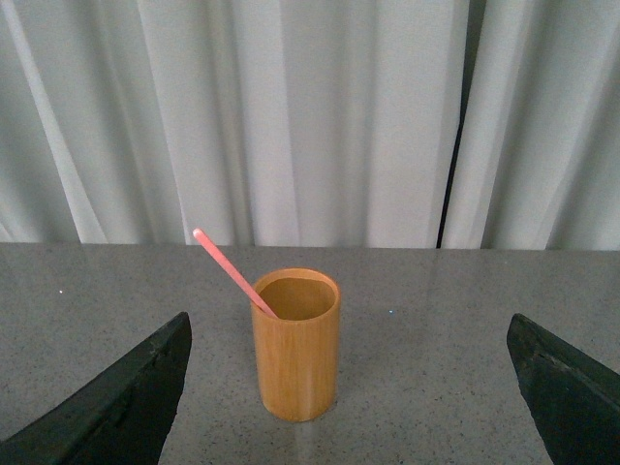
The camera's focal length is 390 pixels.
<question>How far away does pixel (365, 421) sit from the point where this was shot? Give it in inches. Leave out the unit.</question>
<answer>14.7</answer>
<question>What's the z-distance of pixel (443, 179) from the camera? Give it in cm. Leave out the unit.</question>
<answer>59.4</answer>
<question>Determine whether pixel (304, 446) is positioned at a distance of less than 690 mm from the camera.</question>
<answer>Yes</answer>
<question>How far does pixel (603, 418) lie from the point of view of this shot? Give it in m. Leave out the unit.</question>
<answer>0.071</answer>
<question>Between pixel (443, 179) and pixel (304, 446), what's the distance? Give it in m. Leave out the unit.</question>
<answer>0.426</answer>
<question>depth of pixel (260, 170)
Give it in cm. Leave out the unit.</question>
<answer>59.3</answer>
